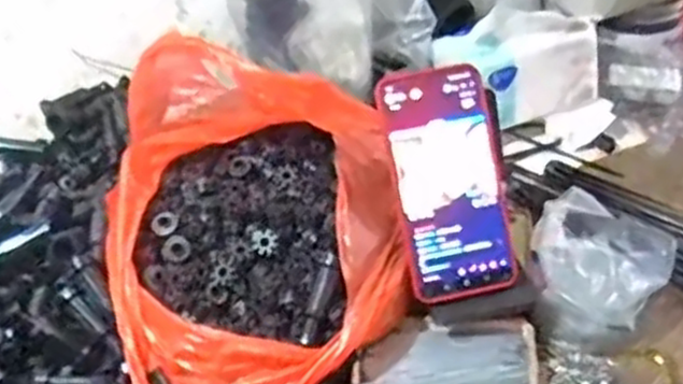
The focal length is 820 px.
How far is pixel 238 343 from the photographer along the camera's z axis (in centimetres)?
55.8

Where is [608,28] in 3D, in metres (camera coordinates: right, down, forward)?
(0.293, -0.177, 0.889)

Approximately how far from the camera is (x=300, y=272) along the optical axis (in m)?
0.61

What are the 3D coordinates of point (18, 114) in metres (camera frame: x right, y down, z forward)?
(-0.311, -0.073, 0.823)

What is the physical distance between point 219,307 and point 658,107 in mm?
517

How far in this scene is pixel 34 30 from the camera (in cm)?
80.6

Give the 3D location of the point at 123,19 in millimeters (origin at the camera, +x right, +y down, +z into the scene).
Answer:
(-213, -167, 835)

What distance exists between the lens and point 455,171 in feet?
1.93

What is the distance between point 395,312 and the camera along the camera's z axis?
0.57 metres

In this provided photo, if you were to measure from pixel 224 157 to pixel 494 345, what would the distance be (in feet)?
0.89

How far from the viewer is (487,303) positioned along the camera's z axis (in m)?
0.59

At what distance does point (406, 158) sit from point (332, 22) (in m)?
0.26

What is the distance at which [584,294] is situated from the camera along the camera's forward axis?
58.3 centimetres

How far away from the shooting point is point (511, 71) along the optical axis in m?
0.79

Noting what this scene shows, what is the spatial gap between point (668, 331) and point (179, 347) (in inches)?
14.78

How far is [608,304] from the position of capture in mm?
583

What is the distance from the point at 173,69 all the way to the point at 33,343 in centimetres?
23.2

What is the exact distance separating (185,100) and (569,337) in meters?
0.35
